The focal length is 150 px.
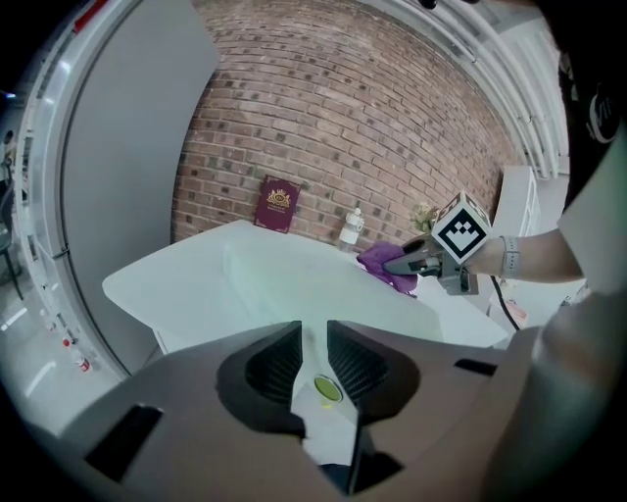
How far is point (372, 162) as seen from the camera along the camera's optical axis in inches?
24.53

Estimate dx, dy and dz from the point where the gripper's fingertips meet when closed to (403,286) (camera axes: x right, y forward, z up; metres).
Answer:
(0.165, 0.143, -0.018)

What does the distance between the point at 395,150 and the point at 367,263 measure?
26.82 inches

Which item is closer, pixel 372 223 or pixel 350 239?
pixel 350 239

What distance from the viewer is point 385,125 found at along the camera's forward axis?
562 mm

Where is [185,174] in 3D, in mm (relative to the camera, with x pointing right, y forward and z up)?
(-621, 542, 371)

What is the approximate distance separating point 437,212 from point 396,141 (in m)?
0.484

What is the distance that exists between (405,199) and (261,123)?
80.3 centimetres

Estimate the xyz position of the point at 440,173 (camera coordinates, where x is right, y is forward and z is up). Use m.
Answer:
(0.761, 0.661, 0.459)

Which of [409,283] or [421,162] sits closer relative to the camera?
[409,283]

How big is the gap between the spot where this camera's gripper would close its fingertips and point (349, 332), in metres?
0.032

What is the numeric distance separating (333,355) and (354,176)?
71.3cm

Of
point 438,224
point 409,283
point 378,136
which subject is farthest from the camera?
point 378,136

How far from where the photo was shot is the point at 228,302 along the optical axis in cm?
19.2

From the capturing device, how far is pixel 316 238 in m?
0.724

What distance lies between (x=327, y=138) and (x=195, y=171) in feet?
2.099

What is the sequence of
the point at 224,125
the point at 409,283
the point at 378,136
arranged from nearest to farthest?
the point at 409,283 → the point at 224,125 → the point at 378,136

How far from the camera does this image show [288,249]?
1.555 feet

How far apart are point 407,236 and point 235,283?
87.8 centimetres

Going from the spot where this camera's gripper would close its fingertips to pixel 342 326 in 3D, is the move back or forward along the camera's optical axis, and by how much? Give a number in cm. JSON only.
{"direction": "back", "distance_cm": 1.9}

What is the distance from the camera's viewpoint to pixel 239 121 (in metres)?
0.499

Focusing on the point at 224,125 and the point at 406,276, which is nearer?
the point at 406,276

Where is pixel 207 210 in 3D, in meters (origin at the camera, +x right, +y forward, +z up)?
(-0.513, 0.617, 0.192)

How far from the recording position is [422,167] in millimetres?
644

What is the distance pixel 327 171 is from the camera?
622mm

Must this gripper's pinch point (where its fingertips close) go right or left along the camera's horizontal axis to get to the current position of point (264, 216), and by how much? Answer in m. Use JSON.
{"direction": "left", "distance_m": 0.219}

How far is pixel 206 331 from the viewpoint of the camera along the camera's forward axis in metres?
0.136
